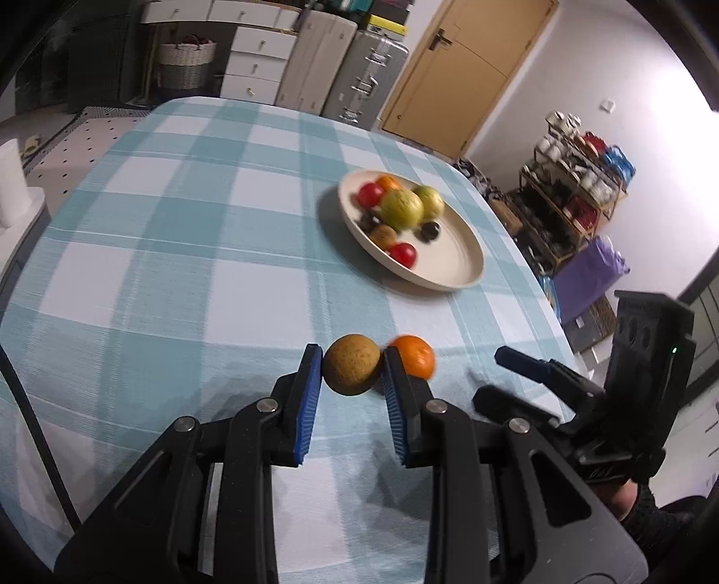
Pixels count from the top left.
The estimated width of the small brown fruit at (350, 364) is 2.5 cm.
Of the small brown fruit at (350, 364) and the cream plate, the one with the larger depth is the cream plate.
